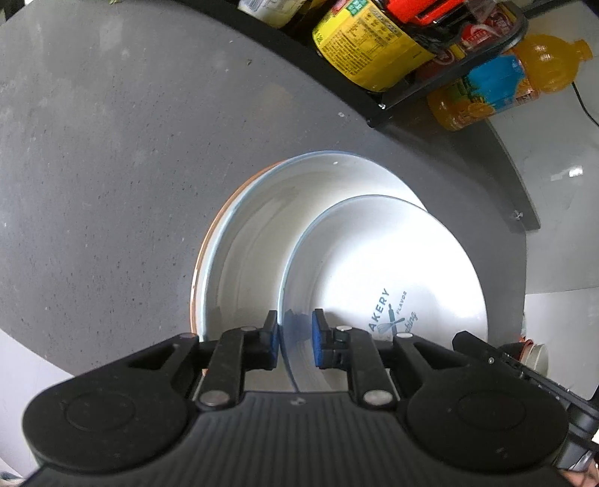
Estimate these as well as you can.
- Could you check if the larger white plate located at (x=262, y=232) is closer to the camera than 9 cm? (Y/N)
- N
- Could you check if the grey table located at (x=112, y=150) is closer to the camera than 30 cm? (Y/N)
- Y
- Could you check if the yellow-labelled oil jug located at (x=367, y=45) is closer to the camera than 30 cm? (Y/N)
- Y
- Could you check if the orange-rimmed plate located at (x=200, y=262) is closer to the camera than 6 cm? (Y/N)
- N
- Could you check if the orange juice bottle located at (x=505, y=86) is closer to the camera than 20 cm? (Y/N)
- N
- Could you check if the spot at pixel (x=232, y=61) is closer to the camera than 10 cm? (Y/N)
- N
